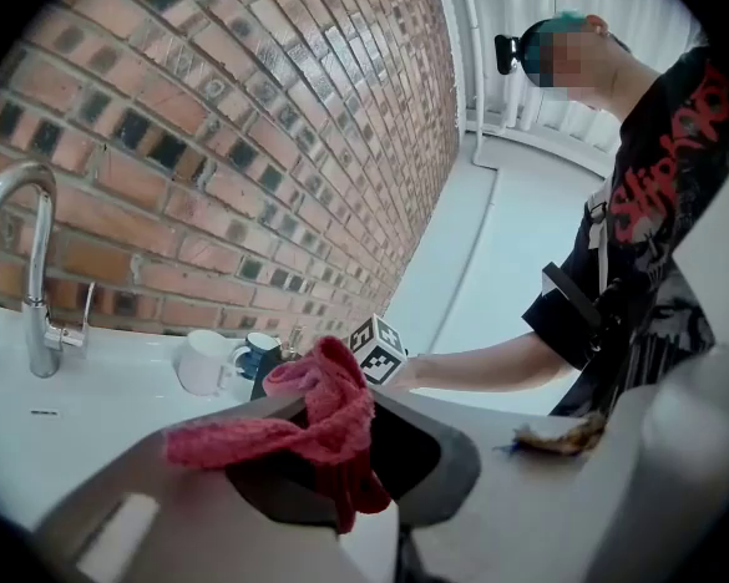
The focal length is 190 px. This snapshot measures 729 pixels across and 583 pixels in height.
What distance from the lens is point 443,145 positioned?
3.048ft

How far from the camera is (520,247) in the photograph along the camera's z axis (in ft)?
3.248

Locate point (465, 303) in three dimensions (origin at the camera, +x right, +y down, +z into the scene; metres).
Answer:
(0.622, 0.073, 1.074)

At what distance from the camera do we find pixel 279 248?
16.03 inches

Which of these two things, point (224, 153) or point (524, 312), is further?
point (524, 312)

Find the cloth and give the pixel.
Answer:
[322, 421]

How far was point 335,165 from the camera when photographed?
1.393ft

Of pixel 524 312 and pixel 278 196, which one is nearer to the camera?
pixel 278 196

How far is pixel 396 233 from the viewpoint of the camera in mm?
909

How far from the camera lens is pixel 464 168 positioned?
1.225 meters

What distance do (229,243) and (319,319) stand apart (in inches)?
16.49

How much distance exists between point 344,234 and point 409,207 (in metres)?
0.501

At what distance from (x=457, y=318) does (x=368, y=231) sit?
784 mm

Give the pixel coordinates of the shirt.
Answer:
(659, 172)

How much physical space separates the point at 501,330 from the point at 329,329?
0.985 m

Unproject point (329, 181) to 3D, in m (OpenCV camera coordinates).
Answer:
(-0.089, -0.284, 0.436)

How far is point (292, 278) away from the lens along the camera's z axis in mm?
479

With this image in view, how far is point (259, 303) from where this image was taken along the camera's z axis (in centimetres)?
42.0

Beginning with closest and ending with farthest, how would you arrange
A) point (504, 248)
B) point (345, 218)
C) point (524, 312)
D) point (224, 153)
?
point (224, 153) → point (345, 218) → point (524, 312) → point (504, 248)
